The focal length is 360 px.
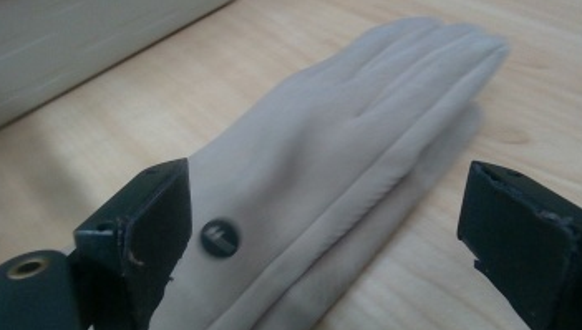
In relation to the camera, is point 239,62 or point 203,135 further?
point 239,62

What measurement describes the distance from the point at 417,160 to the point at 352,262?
0.176 feet

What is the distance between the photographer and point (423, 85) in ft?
0.51

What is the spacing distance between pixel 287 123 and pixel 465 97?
0.253 ft

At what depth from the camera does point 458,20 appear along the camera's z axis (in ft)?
0.84

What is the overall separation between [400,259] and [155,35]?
225 mm

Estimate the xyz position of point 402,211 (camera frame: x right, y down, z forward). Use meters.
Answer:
(0.050, 0.021, 0.162)

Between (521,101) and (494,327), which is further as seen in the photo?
(521,101)

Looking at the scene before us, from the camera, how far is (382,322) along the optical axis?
13.9 cm

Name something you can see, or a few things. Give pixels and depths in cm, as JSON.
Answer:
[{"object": "small dark button", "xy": [219, 237], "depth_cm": 12.8}]

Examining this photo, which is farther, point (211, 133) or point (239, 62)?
point (239, 62)

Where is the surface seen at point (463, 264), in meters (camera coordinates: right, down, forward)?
(0.072, 0.042, 0.150)

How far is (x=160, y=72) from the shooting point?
0.25 meters

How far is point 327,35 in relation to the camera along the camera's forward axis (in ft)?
0.84

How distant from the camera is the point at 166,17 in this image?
0.850ft

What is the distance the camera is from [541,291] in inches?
2.79

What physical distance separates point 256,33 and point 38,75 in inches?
5.65

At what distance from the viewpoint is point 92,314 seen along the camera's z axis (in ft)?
0.22
